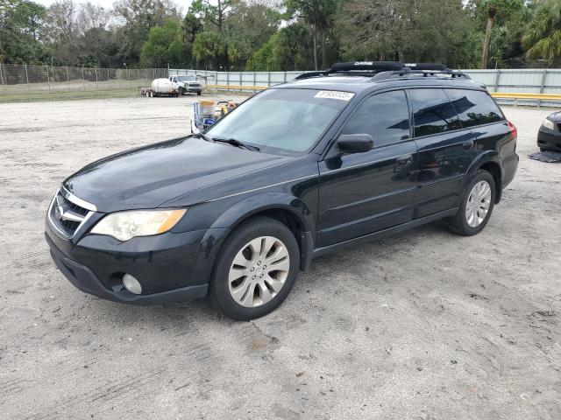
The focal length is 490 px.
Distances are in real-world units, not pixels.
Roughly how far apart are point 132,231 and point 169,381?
0.91 m

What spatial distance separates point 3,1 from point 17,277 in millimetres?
65001

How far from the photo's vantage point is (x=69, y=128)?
14633 mm

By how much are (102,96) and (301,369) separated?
34.7 metres

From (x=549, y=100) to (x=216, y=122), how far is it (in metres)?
21.4

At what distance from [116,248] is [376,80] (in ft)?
8.67

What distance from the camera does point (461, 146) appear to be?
4797 mm

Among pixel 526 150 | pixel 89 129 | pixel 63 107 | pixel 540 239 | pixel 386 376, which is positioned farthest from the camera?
pixel 63 107

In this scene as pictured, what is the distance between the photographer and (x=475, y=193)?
517 cm

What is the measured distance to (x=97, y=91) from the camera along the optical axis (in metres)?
42.2

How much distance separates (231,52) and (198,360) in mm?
58750

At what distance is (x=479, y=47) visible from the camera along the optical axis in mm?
39906

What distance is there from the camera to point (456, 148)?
4738 millimetres

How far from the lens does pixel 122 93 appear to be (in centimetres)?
3962

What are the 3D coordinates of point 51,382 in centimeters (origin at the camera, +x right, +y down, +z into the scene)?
(-130, 98, 277)

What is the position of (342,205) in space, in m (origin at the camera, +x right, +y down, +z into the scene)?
(0.49, -0.04, 3.86)

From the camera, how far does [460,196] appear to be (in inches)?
194

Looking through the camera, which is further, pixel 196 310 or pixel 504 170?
pixel 504 170

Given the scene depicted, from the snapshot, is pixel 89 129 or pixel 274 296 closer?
pixel 274 296

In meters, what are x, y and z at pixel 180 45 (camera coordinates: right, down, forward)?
(-13.97, -22.88, 68.12)

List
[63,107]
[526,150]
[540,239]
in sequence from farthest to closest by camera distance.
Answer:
[63,107], [526,150], [540,239]

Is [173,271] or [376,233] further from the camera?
[376,233]

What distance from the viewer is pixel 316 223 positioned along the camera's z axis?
3707 millimetres
